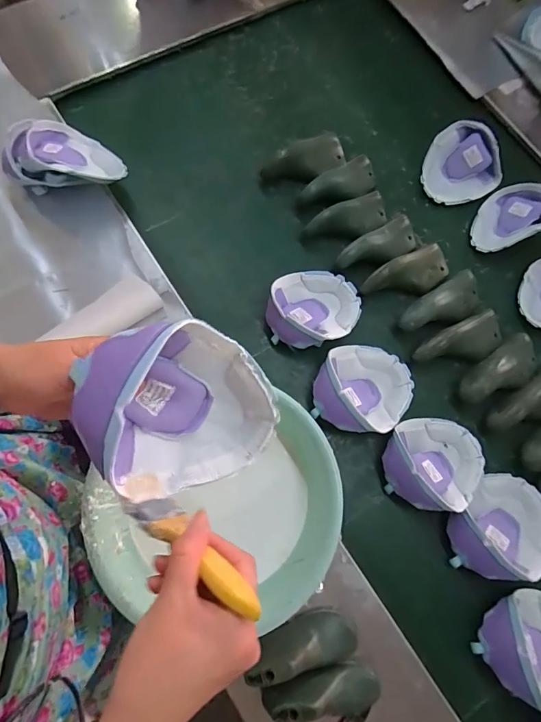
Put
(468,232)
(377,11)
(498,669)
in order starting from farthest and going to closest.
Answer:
1. (377,11)
2. (468,232)
3. (498,669)

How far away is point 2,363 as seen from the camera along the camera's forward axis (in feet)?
0.996

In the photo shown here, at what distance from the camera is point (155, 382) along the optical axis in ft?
1.102

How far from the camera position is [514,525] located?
621 mm

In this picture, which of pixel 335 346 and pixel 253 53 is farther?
pixel 253 53

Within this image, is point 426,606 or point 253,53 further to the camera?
point 253,53

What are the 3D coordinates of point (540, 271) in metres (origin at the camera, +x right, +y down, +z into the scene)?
(0.502, -0.166, 0.754)

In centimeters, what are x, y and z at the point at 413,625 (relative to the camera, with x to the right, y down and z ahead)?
(21.4, 39.6, 60.8)

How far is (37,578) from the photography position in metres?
0.356

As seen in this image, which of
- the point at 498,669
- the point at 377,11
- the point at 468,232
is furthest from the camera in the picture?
the point at 377,11

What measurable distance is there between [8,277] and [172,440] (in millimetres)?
494

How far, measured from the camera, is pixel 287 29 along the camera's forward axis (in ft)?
2.950

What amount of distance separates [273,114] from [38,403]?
30.42 inches

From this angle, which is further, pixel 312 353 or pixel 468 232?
pixel 468 232

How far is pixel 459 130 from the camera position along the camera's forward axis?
76.5 cm

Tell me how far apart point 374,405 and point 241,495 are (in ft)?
0.880

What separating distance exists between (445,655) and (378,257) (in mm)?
637

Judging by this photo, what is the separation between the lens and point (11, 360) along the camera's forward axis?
304 millimetres

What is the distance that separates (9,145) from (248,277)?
43.2cm

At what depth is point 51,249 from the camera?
0.697 m

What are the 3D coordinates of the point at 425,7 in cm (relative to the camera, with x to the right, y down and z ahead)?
(36.4, -82.9, 95.2)

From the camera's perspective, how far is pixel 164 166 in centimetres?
76.7

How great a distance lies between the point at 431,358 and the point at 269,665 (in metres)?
0.509
